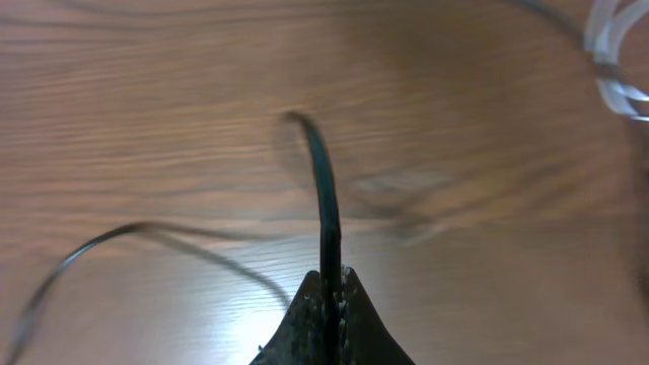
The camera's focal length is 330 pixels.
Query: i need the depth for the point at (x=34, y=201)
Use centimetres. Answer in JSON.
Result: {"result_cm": 30.3}
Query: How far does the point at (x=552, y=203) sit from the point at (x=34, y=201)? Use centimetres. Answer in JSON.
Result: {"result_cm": 46.6}
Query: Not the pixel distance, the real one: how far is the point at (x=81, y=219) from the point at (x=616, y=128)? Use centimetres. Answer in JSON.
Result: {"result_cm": 47.9}
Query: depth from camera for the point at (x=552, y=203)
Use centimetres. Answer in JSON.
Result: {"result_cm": 28.2}
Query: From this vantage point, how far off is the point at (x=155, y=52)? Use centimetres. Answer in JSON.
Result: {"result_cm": 29.0}
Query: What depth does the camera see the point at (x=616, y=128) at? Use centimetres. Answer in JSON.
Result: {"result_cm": 27.6}
